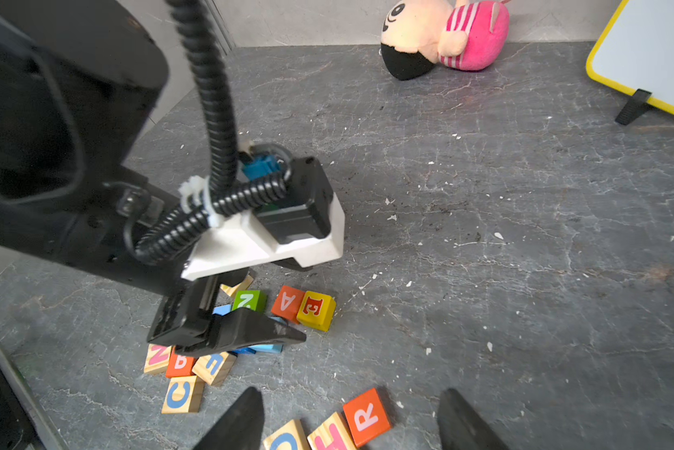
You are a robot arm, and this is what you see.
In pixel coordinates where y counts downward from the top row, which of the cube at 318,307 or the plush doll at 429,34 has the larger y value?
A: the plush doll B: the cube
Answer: B
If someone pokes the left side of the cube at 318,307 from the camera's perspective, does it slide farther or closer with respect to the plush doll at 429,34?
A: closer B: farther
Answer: A
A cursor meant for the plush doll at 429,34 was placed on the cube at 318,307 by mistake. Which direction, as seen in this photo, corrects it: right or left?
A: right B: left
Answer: A
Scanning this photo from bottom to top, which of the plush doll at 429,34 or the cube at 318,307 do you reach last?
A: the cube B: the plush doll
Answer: B
